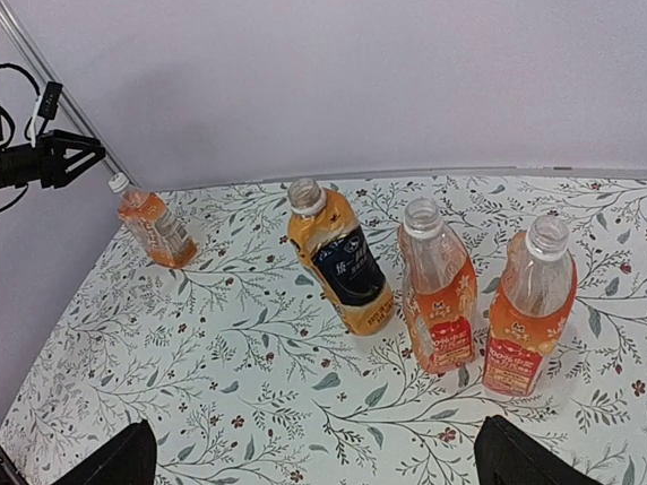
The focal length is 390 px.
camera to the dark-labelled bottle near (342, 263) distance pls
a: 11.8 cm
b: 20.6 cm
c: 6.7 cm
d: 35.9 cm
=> d
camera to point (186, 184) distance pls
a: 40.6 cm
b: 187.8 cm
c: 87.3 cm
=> c
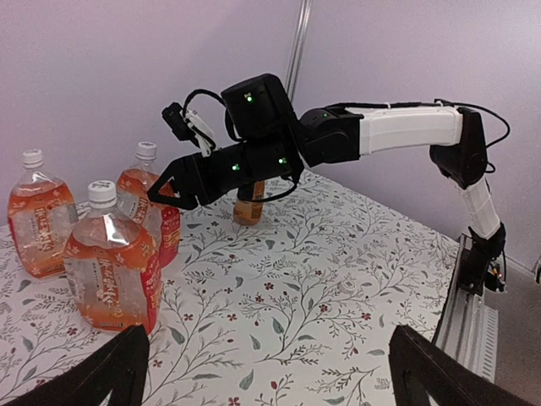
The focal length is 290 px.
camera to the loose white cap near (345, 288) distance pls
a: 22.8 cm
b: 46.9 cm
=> b
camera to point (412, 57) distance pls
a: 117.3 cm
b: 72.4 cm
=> b
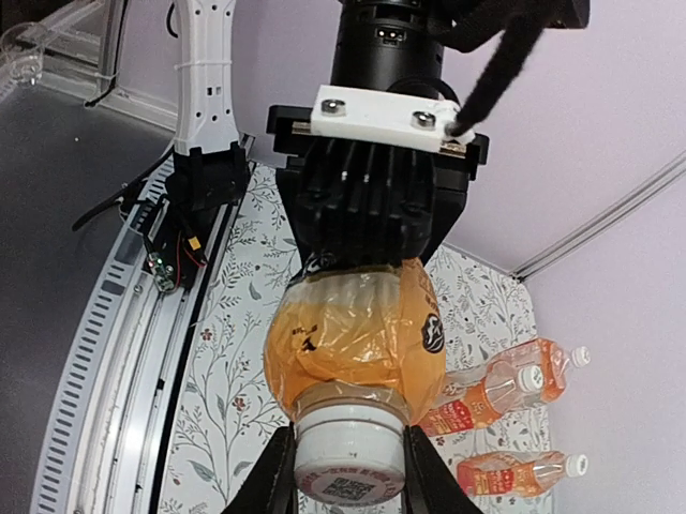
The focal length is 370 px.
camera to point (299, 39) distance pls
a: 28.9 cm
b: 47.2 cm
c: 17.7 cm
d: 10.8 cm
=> b
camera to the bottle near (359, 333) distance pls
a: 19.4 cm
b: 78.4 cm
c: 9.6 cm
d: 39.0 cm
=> c
